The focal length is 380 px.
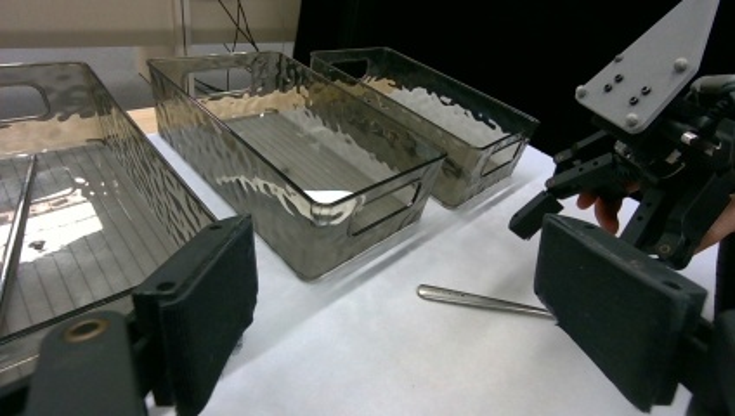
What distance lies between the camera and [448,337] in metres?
0.274

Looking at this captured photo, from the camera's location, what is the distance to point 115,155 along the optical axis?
340 mm

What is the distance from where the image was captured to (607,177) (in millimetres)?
263

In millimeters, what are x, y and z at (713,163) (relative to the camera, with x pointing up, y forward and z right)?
(24, 204, 189)

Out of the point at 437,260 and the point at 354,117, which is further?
the point at 354,117

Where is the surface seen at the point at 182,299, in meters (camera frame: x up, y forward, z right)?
(-0.016, 0.066, -0.033)

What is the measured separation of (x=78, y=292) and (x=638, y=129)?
1.136ft

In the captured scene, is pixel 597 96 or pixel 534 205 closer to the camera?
pixel 597 96

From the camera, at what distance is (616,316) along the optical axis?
0.068 meters

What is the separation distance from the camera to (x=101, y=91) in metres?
0.308

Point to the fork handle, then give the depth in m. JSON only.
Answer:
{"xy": [481, 302], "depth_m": 0.303}

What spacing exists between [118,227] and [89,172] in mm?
81

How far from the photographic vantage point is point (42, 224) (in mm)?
271

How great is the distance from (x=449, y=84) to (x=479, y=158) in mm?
199

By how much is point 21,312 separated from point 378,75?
509 mm

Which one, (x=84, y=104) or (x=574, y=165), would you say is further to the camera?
(x=84, y=104)

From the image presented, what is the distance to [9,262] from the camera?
24.0 cm

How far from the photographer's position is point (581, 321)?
7.6 centimetres
